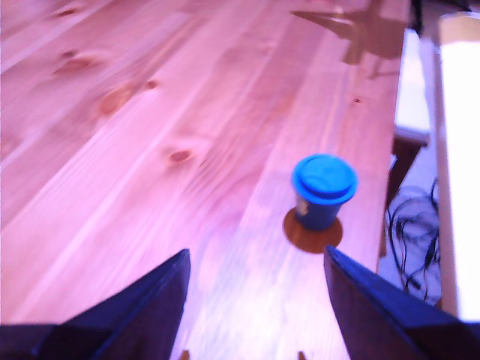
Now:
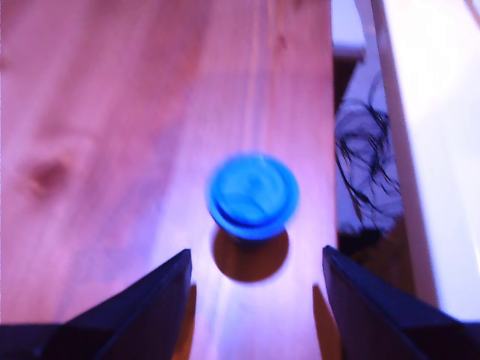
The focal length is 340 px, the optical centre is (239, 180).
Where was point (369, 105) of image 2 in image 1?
[430, 195]
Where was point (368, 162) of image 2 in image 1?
[424, 250]
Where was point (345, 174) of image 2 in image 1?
[398, 258]
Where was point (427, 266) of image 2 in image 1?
[452, 267]
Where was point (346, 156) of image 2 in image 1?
[402, 240]
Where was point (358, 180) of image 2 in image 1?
[411, 266]
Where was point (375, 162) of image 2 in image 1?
[431, 252]
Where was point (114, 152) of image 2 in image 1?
[224, 152]
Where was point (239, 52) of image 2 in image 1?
[323, 103]
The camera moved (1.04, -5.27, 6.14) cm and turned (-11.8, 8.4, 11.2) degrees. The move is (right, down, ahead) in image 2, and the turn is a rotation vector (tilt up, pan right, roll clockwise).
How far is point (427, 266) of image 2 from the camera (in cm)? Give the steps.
Same point in image 1: (452, 267)
Lens distortion: small
Without the rotation = (452, 267) rotated by (11.8, -8.4, -11.2) degrees = (390, 158)
Shift in y = 158 - 266 = -108 px
Pixels from centre = 158 - 180 = -22 px
Depth = (focal length * move down - pixels from centre * move ahead) / shift = (340 * (-5.27) - (-22) * 6.14) / (-108) = (-1791.8 - (-135.08)) / (-108) = -1656.72 / (-108) = 15.3 cm
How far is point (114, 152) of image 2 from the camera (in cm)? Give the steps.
Same point in image 1: (224, 152)
Lens distortion: small
Without the rotation = (224, 152) rotated by (11.8, -8.4, -11.2) degrees = (159, 87)
Shift in y = 87 - 152 = -65 px
Pixels from centre = 87 - 180 = -93 px
Depth = (focal length * move down - pixels from centre * move ahead) / shift = (340 * (-5.27) - (-93) * 6.14) / (-65) = (-1791.8 - (-571.02)) / (-65) = -1220.78 / (-65) = 18.8 cm
